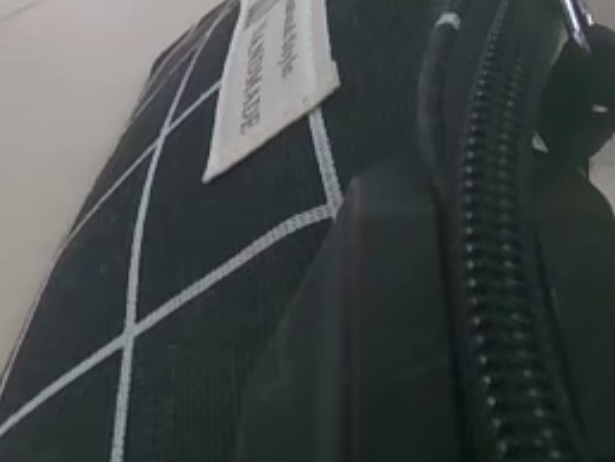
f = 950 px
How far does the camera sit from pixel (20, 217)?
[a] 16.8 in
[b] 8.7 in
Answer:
b
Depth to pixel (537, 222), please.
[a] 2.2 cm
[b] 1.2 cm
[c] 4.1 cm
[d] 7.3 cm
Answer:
d
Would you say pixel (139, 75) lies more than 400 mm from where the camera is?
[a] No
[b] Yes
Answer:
a
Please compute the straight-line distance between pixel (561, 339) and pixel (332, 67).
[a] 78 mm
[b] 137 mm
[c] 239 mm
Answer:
a
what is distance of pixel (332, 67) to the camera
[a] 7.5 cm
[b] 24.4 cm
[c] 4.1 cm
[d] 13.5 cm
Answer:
d
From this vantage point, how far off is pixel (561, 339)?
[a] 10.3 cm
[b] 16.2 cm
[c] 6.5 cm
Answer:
c
